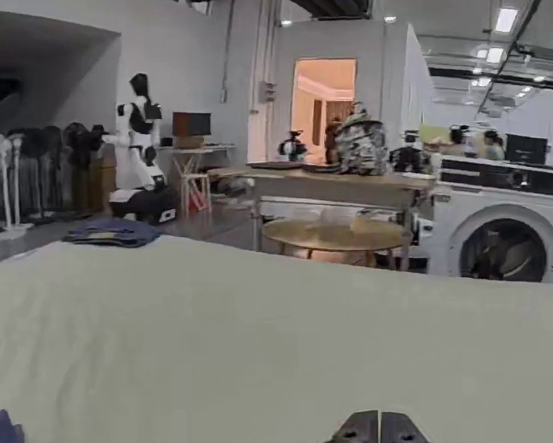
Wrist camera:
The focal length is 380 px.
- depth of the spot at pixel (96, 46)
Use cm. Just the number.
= 477.4
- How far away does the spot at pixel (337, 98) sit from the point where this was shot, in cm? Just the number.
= 666.8
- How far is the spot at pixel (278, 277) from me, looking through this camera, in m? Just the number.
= 0.865
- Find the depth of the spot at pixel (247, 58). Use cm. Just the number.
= 604.9
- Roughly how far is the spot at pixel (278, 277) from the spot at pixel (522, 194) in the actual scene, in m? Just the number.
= 0.926
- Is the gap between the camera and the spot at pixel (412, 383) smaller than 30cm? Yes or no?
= No
